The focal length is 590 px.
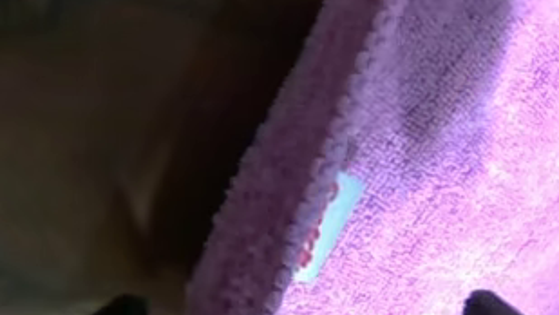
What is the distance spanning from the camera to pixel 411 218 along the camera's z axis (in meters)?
0.13

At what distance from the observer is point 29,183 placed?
0.08 meters

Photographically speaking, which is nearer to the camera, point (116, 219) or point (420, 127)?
point (116, 219)

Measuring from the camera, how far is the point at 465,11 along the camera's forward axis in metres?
0.10

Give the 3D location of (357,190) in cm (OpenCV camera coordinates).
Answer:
(1.5, 0.6, 11.6)

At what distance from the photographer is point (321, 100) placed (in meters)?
0.08

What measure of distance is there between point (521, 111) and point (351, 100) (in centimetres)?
7.0

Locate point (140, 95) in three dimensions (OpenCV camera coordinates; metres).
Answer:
(-0.020, -0.009, 0.084)

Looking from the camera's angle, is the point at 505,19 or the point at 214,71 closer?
the point at 214,71

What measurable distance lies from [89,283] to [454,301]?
0.343 ft

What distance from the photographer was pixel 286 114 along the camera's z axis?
0.08 metres

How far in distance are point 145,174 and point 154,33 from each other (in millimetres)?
23

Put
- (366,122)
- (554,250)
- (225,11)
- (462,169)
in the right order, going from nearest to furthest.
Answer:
(225,11) < (366,122) < (462,169) < (554,250)

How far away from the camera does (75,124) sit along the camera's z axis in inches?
3.22

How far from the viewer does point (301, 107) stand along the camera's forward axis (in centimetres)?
8.3

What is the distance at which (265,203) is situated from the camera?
0.271 ft

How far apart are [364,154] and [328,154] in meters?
0.03

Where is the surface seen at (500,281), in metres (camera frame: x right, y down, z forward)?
(0.064, 0.036, 0.171)

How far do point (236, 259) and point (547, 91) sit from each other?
89 mm

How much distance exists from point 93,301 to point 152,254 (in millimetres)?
12

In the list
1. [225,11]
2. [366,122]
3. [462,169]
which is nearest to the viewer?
[225,11]

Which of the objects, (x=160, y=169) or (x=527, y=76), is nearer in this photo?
(x=160, y=169)

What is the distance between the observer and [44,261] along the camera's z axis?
0.09 metres
